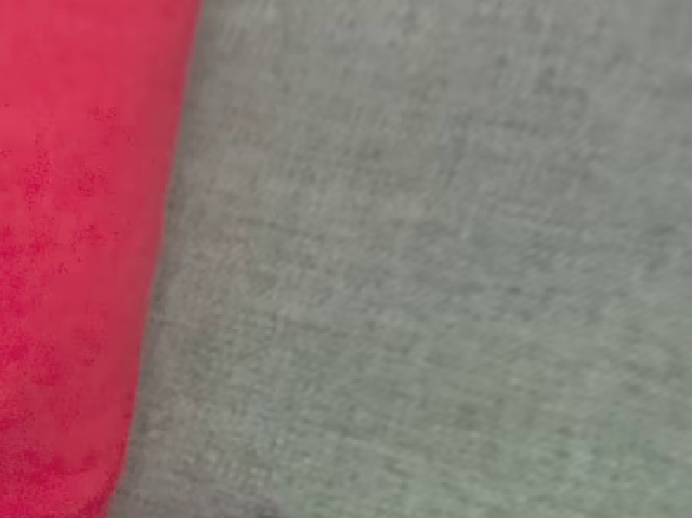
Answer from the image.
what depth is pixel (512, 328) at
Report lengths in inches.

4.6

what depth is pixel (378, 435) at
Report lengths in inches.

4.3

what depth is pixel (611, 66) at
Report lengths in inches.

5.1

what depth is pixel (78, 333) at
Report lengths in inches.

4.0

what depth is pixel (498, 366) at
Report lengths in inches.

4.5

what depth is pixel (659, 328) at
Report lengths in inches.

4.6

